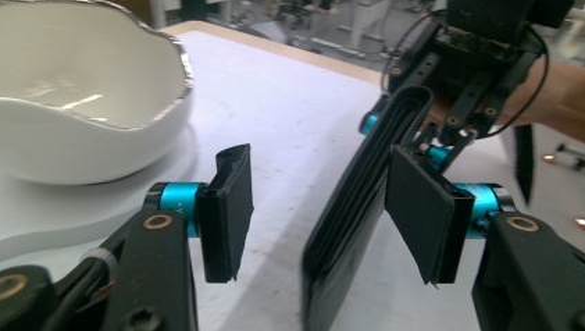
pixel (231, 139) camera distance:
11 in
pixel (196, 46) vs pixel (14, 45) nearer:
Pixel (14, 45)
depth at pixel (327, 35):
109 in
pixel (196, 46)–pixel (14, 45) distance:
11 in
